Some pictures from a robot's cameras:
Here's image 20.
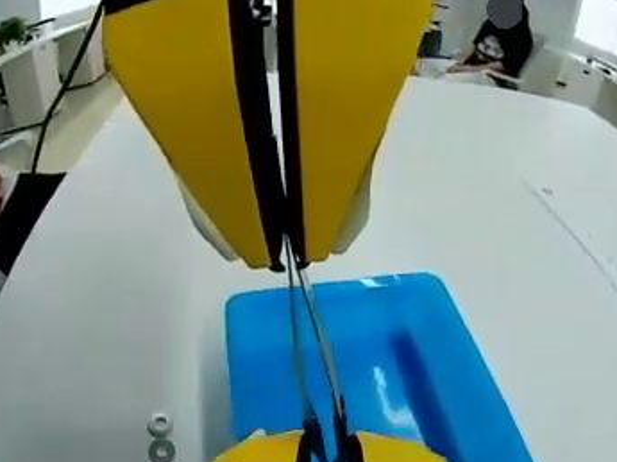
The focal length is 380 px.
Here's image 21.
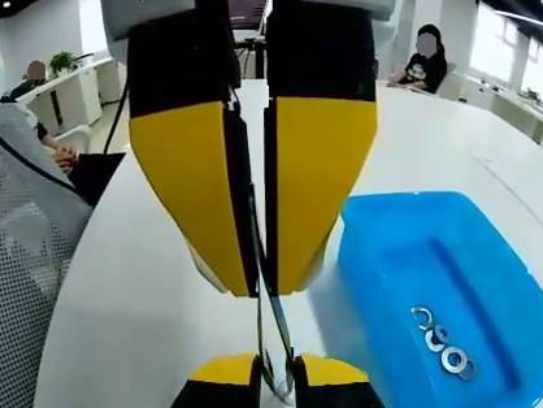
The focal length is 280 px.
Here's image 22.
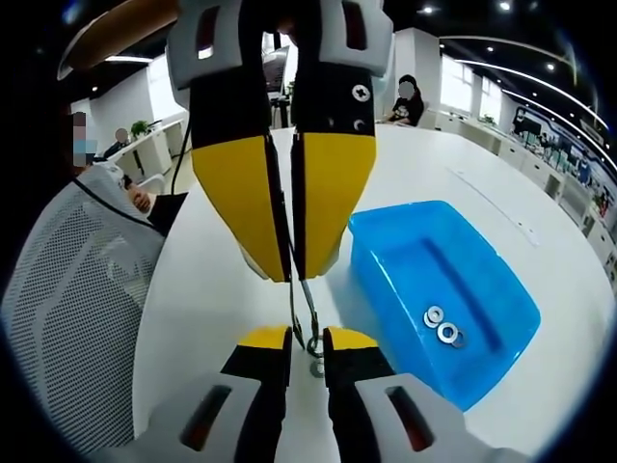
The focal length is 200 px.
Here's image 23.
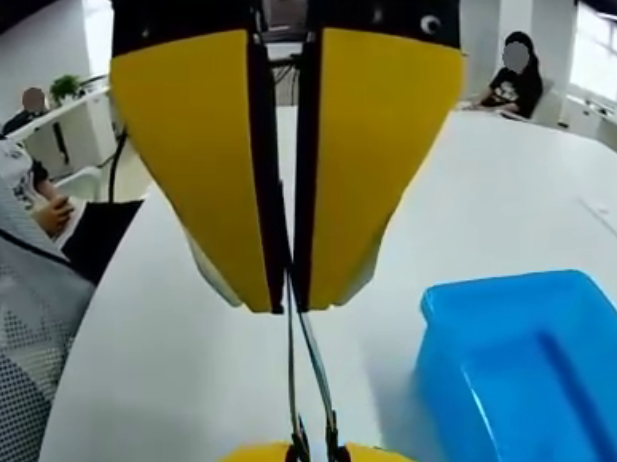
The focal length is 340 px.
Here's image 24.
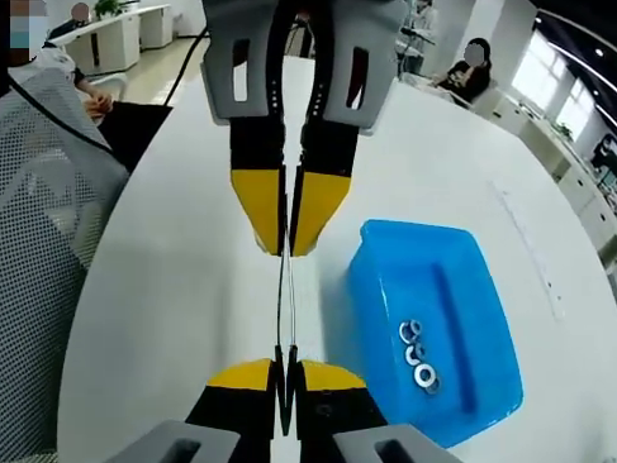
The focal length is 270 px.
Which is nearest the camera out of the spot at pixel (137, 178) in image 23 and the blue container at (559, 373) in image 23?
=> The blue container at (559, 373) in image 23
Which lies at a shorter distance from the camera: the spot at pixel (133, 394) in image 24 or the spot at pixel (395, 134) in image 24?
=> The spot at pixel (133, 394) in image 24
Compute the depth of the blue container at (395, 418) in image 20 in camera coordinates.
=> ~19.0 centimeters
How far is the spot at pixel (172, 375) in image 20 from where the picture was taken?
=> ~21.0 centimeters
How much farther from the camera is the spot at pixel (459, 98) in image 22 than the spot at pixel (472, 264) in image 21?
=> 278.9 centimeters
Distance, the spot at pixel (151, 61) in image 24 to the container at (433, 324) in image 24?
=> ~376.9 centimeters
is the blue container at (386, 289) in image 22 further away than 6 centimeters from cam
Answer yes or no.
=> Yes
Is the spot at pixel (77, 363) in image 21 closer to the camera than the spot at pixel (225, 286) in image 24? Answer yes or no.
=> Yes
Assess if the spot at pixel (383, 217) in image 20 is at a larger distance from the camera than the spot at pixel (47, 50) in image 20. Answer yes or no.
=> No
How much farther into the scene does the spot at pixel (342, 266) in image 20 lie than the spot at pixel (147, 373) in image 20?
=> ~8.3 centimeters
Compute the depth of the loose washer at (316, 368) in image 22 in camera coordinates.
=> ~12.4 centimeters
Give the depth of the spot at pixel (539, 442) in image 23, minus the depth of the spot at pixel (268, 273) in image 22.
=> 5.2 centimeters
